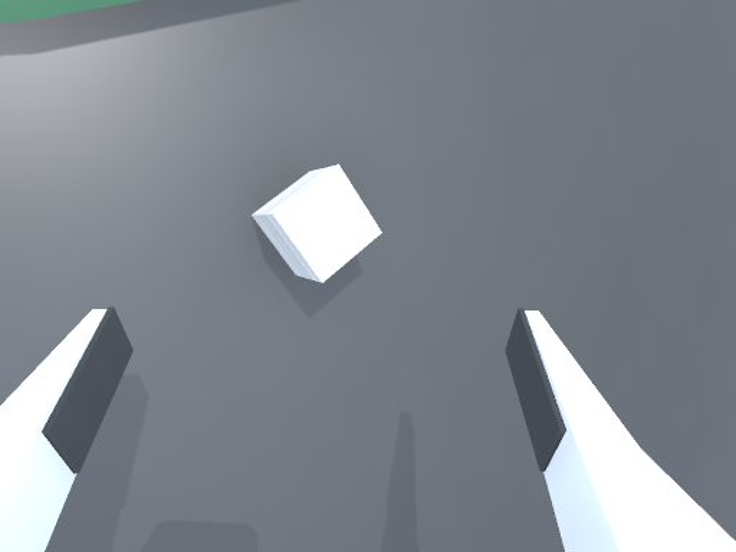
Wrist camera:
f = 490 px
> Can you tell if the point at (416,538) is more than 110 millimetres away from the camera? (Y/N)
Y
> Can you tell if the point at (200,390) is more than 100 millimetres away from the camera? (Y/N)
Y
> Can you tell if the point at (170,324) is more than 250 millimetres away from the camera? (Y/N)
N
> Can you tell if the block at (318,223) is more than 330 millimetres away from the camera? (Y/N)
N
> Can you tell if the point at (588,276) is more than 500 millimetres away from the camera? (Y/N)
N
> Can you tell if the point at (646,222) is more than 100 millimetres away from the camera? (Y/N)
Y
